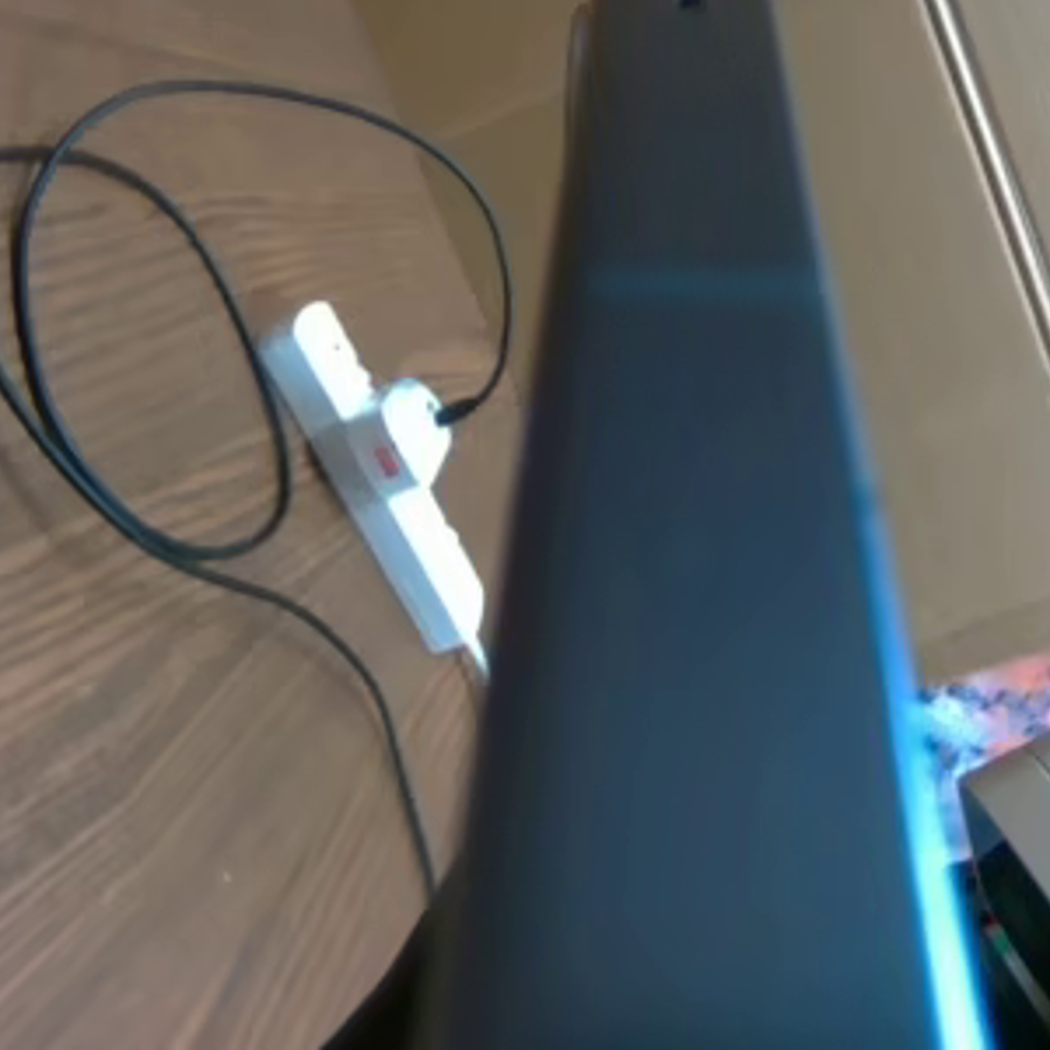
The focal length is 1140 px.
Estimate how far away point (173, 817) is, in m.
0.401
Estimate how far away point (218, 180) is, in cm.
60.9
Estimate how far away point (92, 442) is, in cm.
43.0
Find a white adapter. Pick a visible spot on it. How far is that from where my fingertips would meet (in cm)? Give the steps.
Where the fingertips would meet: pixel (579, 824), depth ≈ 9.5 cm
White adapter: pixel (372, 432), depth ≈ 58.2 cm
Ahead = object depth − fingertip depth = 58.2 − 9.5 = 48.7 cm
Right of the fingertips ≈ -11.0 cm
Down from the fingertips ≈ -2.9 cm
Straight-line distance = √(ahead² + right² + down²) = √(48.7² + (-11.0)² + (-2.9)²) = 50.0 cm
